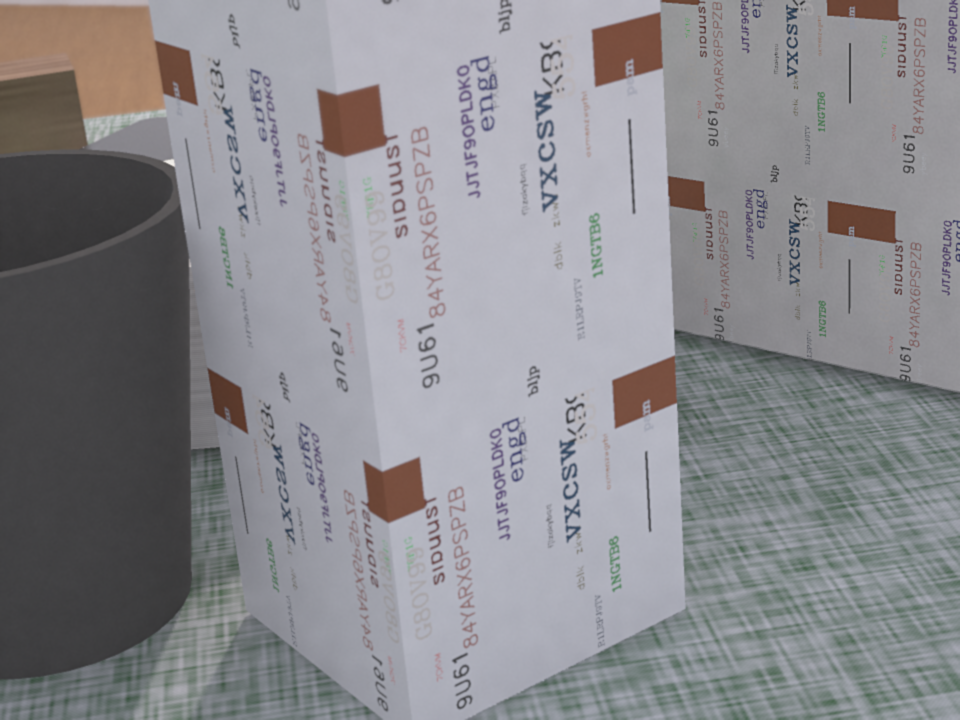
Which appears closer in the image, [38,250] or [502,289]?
[502,289]

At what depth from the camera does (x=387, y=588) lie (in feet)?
0.978

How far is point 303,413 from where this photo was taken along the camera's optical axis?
0.305 metres

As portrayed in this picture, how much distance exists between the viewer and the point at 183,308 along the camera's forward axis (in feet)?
1.107

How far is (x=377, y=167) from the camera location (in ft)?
0.882

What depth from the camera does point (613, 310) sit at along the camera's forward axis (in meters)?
0.308

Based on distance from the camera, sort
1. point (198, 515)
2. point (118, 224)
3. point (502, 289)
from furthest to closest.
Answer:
point (198, 515)
point (118, 224)
point (502, 289)

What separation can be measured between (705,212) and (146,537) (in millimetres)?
181

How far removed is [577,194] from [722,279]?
164 mm

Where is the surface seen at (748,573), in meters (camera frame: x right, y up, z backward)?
(0.056, -0.044, -0.354)

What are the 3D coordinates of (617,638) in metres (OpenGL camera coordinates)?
(0.027, -0.054, -0.333)

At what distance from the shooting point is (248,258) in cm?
30.4

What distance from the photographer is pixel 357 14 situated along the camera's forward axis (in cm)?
25.9

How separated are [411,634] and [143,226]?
90mm

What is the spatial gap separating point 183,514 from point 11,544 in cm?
4.1

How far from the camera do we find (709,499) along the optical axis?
1.263 ft

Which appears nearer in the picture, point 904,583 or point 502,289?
point 502,289

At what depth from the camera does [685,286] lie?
0.461m

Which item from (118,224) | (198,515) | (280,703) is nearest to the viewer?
(280,703)

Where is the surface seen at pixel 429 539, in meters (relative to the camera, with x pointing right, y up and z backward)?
(-0.009, -0.031, -0.297)

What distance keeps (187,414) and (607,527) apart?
90 mm

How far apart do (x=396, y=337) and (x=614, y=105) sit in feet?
0.185
